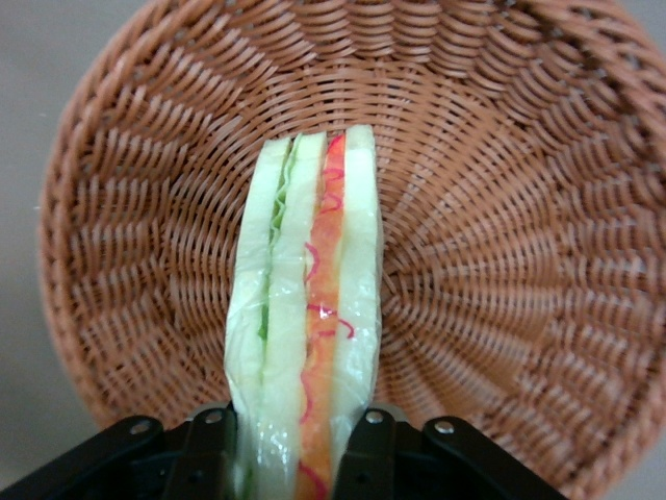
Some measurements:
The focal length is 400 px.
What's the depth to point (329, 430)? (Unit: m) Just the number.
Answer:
0.118
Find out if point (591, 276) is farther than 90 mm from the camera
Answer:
Yes.
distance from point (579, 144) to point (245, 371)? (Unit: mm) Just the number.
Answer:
169
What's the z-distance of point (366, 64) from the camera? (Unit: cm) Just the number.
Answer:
19.2
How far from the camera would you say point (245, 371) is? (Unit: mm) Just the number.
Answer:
127
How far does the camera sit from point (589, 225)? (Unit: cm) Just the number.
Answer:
19.2
